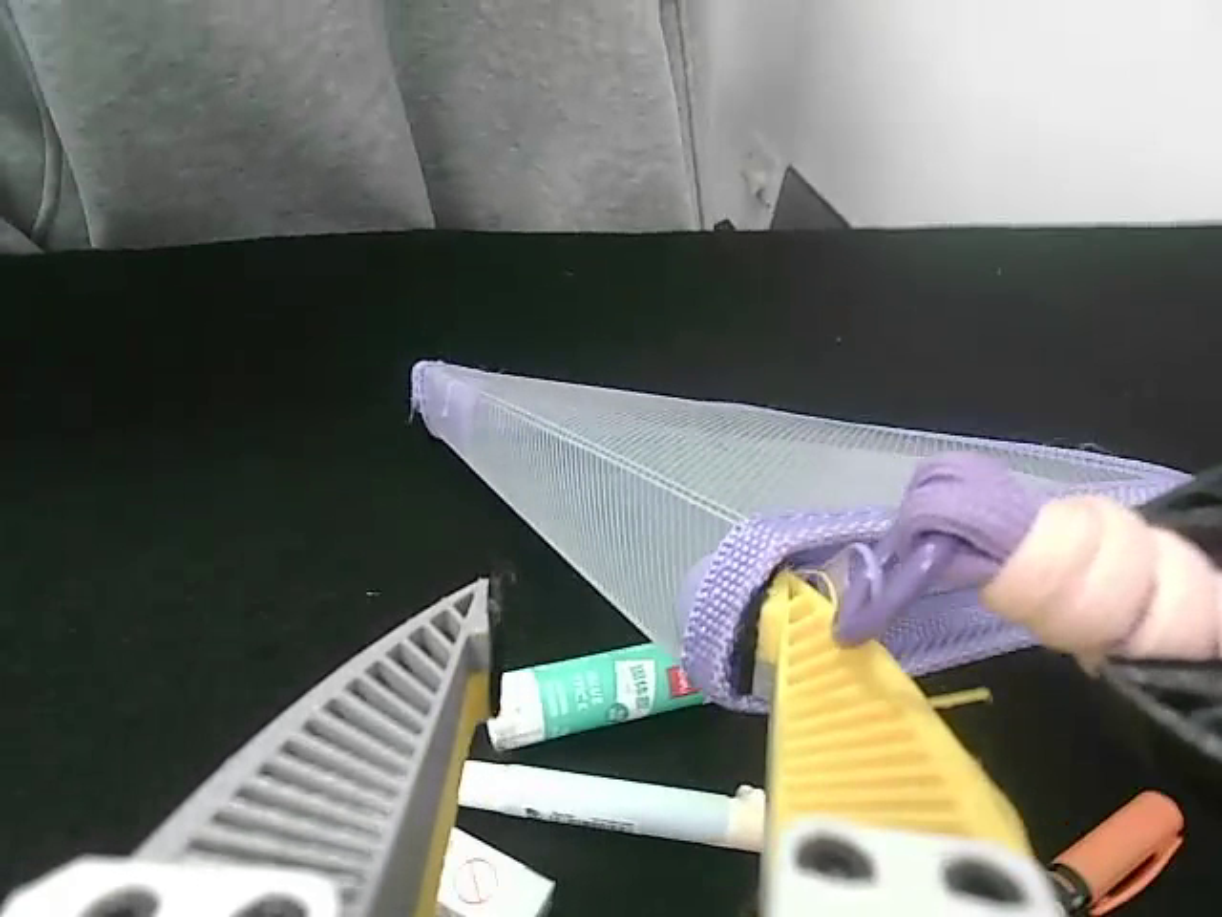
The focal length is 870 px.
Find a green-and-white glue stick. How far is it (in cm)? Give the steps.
Location: (604, 688)
Edges: (582, 658), (598, 727)
Apparent size = √((598 - 582)² + (727 - 658)²) = 71 px
Real size ≈ 2.0 cm
Depth = focal length × real size / apparent size = 870 × 2.0 / 71 = 24.5 cm
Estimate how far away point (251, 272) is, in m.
0.434
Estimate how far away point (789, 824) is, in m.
0.079
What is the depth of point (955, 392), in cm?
39.3
